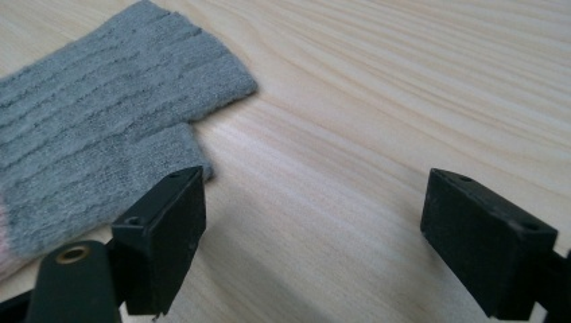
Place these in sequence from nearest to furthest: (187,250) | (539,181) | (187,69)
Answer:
(187,250)
(539,181)
(187,69)

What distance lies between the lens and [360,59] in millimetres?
147

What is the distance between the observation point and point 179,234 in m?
0.07

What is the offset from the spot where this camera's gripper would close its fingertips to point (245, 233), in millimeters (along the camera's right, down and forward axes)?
(-23, 19, -8)

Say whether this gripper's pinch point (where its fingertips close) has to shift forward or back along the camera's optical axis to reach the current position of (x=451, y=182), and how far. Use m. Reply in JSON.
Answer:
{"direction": "back", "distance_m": 0.035}

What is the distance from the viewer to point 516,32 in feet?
0.50

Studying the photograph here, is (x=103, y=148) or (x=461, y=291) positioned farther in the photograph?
(x=103, y=148)

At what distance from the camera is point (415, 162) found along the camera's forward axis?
117 millimetres

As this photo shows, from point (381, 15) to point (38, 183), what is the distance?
18.3 cm

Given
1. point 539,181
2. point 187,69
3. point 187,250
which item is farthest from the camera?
point 187,69

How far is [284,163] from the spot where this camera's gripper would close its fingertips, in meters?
0.01

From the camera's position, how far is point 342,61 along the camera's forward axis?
14.6 cm

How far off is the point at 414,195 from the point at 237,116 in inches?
3.14

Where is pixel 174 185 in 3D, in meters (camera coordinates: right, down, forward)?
(-0.029, 0.006, 0.075)

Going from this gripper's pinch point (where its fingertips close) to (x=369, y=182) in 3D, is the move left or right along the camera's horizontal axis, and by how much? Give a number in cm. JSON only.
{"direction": "right", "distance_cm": 2.4}

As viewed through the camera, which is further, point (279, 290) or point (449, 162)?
point (449, 162)

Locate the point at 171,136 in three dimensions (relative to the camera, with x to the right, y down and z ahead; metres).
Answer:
(-0.048, -0.010, 0.124)

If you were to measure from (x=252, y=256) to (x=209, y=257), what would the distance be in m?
0.01

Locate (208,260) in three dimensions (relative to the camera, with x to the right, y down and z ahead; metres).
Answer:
(-0.026, 0.034, 0.100)

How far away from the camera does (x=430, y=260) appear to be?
0.325 feet

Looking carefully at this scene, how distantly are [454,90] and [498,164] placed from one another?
0.131 ft

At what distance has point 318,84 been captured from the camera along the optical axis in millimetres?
139

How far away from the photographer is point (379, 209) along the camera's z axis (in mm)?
108

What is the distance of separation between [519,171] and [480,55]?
6.6 centimetres

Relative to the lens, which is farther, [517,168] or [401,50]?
[401,50]

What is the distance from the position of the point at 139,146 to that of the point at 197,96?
3.3 cm

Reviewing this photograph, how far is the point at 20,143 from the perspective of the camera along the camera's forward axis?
12.4 cm
